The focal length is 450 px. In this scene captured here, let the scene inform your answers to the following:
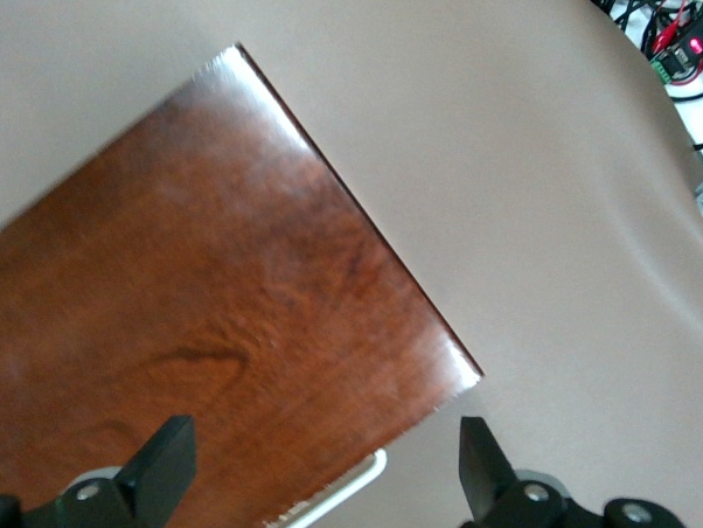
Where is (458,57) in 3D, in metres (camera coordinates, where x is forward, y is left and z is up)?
(0.485, -0.115, 0.221)

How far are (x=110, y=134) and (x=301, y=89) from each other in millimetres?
216

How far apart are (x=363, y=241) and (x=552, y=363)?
1.073 ft

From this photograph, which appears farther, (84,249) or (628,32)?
(628,32)

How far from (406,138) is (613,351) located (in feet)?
1.07

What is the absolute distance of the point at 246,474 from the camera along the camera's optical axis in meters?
0.29

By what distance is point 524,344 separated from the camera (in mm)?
494

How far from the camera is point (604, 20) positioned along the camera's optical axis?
481 mm

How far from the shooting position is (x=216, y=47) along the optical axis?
490mm

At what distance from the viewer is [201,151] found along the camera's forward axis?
281 millimetres

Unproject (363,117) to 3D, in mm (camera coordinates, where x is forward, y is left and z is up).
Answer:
(488, -13, 158)

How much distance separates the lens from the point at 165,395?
28.7 cm

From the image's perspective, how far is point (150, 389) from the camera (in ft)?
0.94

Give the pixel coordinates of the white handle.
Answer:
(327, 502)

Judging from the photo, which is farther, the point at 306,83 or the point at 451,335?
the point at 306,83

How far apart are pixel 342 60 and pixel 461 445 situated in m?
0.44

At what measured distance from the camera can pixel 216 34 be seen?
490mm
